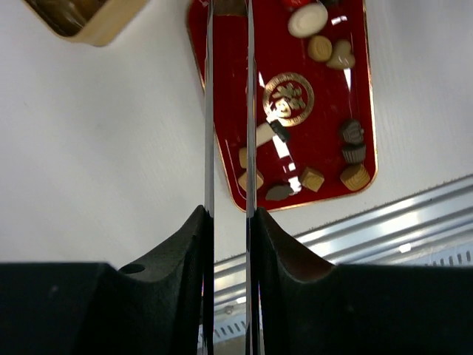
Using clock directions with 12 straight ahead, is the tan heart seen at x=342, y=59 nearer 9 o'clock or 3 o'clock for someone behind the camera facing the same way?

3 o'clock.

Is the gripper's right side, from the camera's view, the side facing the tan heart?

Yes.

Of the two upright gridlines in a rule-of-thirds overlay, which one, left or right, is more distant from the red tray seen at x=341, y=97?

Left.

